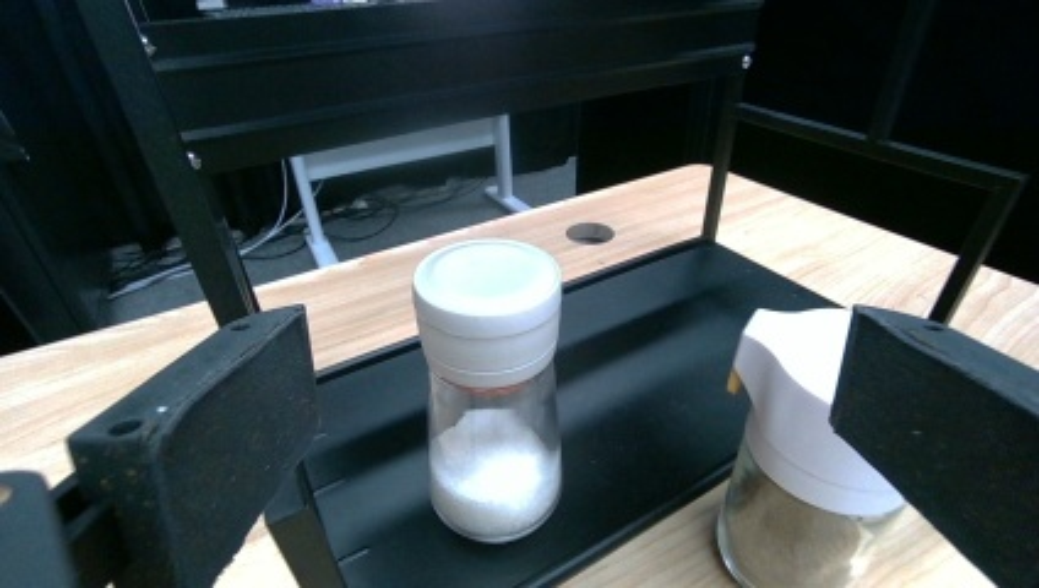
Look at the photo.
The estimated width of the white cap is 5cm.
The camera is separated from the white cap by 18cm.
